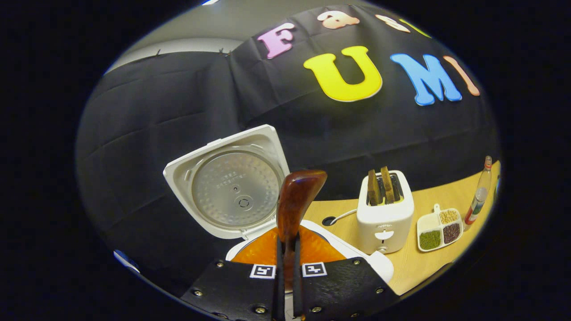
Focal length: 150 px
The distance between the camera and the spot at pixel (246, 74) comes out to 71.5 cm.
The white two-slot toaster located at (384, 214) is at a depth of 21.3 cm.
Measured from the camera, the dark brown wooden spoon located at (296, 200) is 8.7 cm away.
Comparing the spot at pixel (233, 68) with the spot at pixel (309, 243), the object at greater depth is the spot at pixel (233, 68).
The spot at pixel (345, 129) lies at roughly 57.9 cm from the camera.
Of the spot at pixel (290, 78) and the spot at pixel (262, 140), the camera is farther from the spot at pixel (290, 78).
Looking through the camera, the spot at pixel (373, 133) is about 51.7 cm away.
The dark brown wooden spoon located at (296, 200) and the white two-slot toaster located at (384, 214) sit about 23.7 cm from each other.
